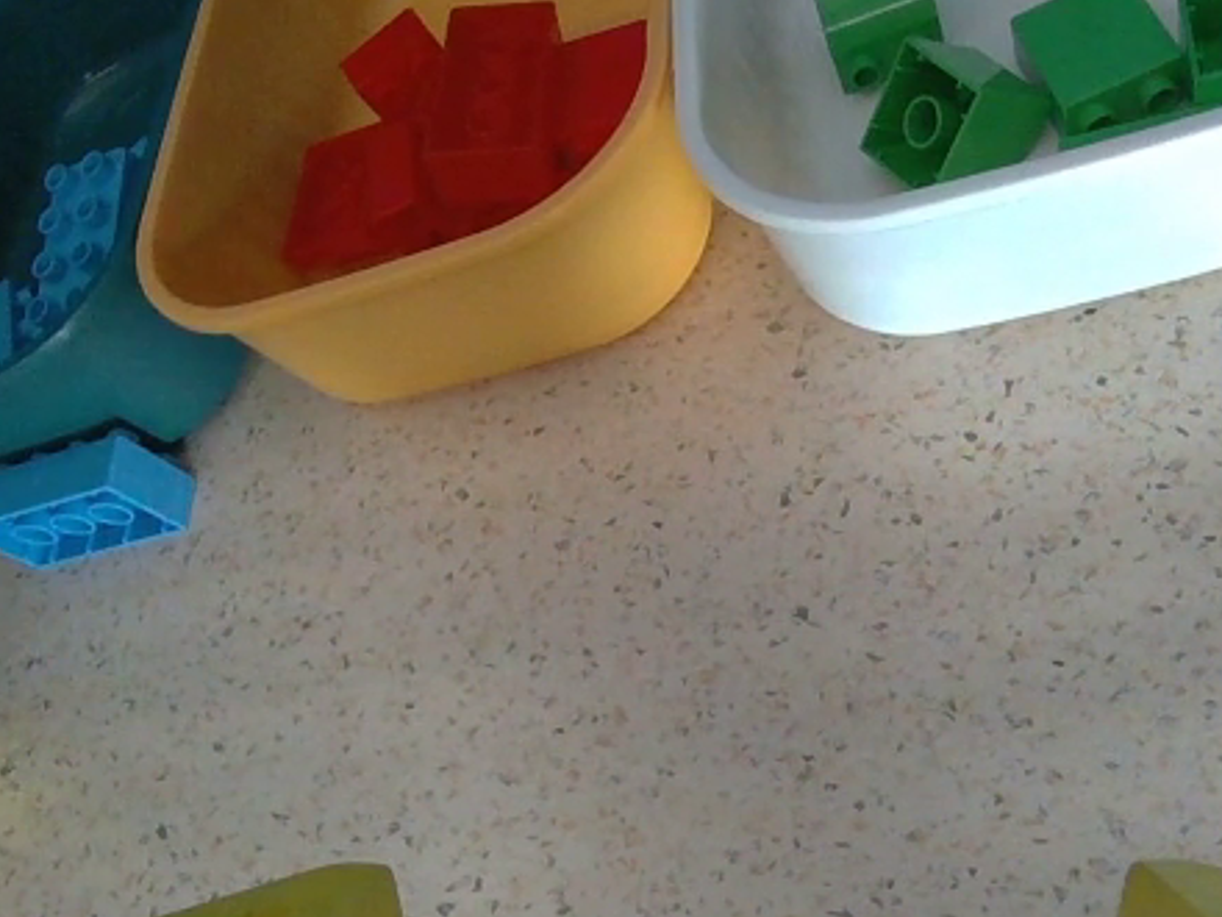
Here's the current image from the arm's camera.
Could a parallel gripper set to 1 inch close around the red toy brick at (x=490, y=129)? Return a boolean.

false

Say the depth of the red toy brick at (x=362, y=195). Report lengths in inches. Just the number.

13.4

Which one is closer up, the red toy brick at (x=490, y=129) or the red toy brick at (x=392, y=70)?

red toy brick at (x=490, y=129)

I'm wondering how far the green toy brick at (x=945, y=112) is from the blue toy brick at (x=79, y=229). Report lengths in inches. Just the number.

10.9

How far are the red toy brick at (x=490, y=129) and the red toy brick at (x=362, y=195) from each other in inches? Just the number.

2.3

